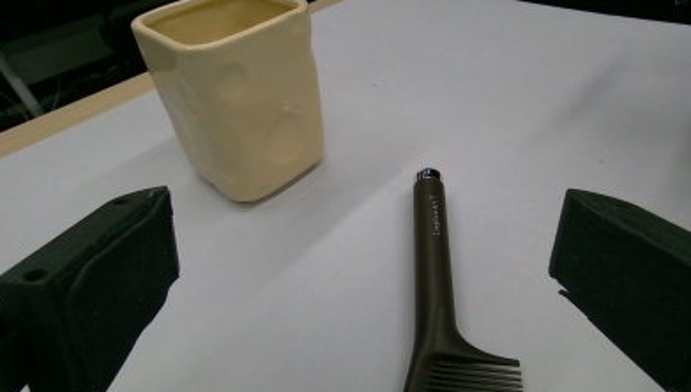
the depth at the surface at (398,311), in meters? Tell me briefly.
Somewhere near 0.195 m.
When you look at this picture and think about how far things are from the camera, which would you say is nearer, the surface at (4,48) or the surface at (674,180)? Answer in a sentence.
The surface at (674,180) is closer.
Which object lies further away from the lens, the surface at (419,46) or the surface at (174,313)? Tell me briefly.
Looks like the surface at (419,46).
